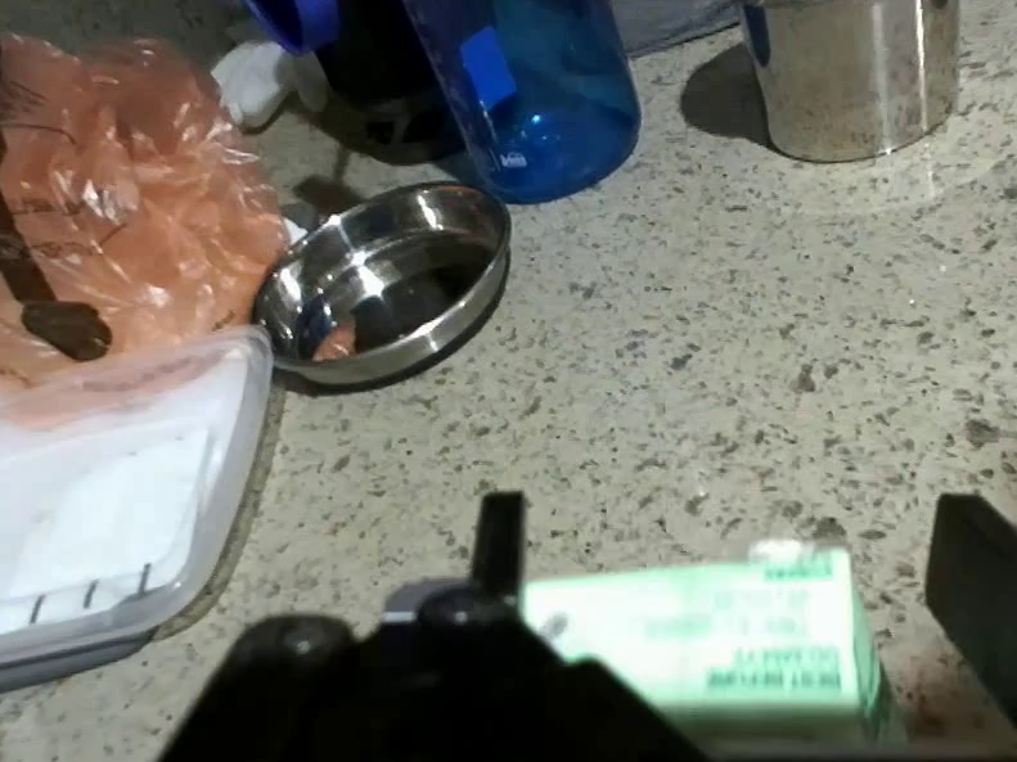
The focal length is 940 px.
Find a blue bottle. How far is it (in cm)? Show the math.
Position in the image: (513, 23)
Opposite edges: (444, 96), (615, 24)
Span in pixels = √((615 − 444)² + (96 − 24)²) = 186 px
Physical span ≈ 8.3 cm
Depth = focal length × physical span ÷ span in pixels = 940 × 8.3 ÷ 186 = 41.9 cm
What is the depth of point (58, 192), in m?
0.43
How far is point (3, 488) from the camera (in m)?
0.44
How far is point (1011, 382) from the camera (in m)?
0.29
